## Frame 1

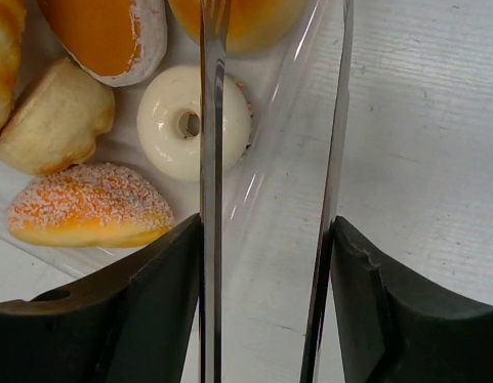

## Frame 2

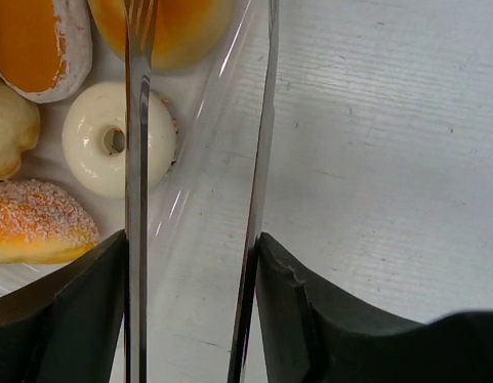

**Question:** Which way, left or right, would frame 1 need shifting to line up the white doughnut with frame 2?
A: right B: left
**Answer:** B

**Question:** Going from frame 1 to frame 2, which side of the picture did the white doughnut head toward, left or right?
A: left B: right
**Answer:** A

